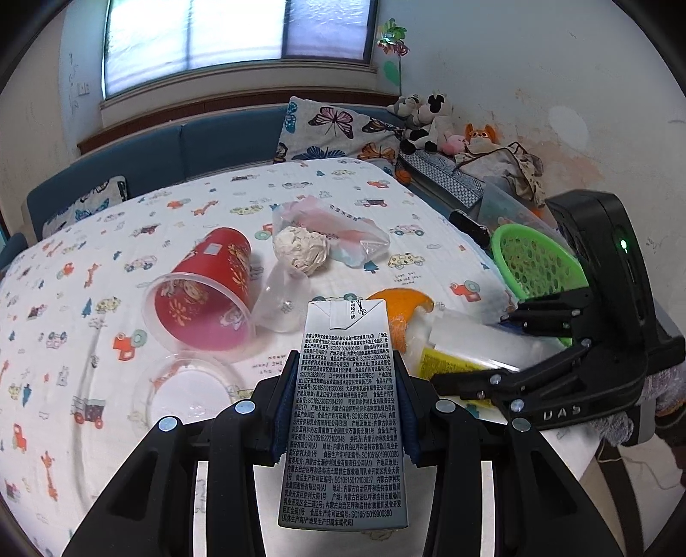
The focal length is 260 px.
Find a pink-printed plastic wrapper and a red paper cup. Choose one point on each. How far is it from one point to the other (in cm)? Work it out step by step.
Pink-printed plastic wrapper: pixel (356, 240), depth ≈ 27.1 cm
Red paper cup: pixel (196, 306), depth ≈ 22.2 cm
Offset in the image plane ≈ 16.6 cm
Depth offset = 27.1 - 22.2 = 4.9 cm
Distance = sqrt(offset in the image plane^2 + depth offset^2) = sqrt(16.6^2 + 4.9^2) = 17.3 cm
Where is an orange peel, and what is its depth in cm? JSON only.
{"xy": [401, 300], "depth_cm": 18.2}
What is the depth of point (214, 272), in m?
0.168
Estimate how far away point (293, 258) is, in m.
0.242
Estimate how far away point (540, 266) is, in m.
0.430
